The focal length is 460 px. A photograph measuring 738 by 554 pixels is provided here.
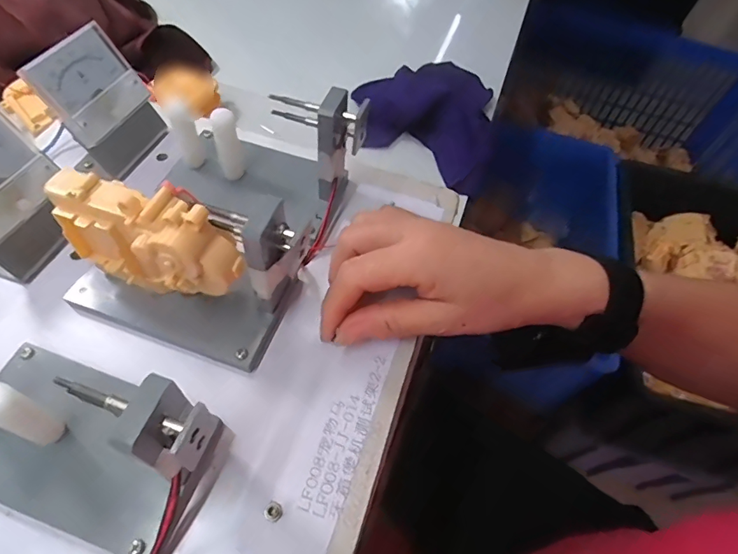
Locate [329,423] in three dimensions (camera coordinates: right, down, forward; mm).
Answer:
(-22, 80, 246)

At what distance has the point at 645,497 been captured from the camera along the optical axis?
3.413 feet

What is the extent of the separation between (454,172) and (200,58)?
320 mm

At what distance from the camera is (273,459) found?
0.233 m

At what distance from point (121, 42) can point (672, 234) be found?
1034mm

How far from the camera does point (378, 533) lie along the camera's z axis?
1.852 ft

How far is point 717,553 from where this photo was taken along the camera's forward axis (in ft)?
0.746

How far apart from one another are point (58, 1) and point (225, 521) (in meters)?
0.526

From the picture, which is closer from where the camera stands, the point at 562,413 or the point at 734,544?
the point at 734,544

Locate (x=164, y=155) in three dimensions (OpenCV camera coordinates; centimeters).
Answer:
(-15.7, -9.4, 34.5)

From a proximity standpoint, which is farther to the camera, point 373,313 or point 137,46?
point 137,46

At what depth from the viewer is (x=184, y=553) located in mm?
209

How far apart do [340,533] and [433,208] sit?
222mm

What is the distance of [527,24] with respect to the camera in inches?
61.71

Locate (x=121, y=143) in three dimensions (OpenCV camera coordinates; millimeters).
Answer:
(-181, -97, 327)

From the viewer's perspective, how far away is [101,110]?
30.8cm

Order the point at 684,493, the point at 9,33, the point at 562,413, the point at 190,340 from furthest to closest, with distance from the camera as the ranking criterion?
the point at 684,493
the point at 562,413
the point at 9,33
the point at 190,340

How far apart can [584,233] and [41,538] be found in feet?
3.521

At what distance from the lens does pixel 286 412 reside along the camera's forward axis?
247mm

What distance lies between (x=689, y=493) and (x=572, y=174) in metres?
0.712

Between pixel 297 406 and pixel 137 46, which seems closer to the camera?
pixel 297 406

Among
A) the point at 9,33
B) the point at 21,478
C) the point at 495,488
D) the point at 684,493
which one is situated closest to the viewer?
the point at 21,478

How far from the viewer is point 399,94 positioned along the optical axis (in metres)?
0.474
